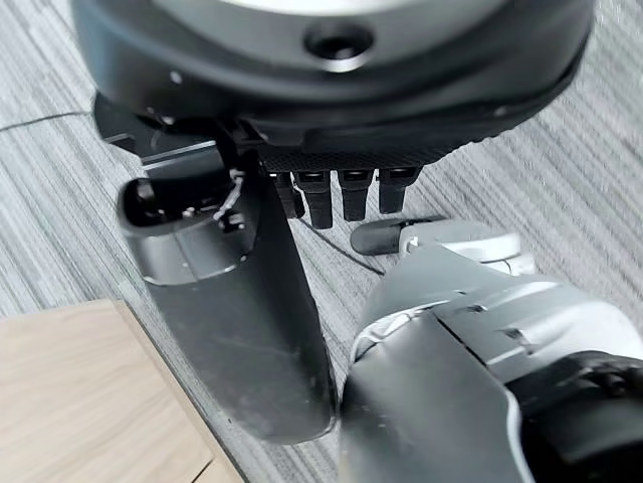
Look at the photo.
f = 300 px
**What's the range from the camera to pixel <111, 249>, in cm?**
74.4cm.

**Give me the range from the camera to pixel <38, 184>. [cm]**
77.8cm or so.

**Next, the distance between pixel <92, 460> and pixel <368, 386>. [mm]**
approx 576mm

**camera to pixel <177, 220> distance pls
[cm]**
Maybe 5.7cm.

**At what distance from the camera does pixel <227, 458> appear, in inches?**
Maybe 25.7in.

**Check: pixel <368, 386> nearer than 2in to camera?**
no

